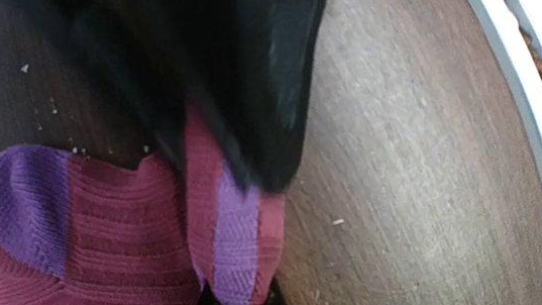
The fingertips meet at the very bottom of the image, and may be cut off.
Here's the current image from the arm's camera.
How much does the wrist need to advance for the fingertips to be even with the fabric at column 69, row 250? 0.012 m forward.
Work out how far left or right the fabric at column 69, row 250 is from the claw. Looks like 0.061 m left.
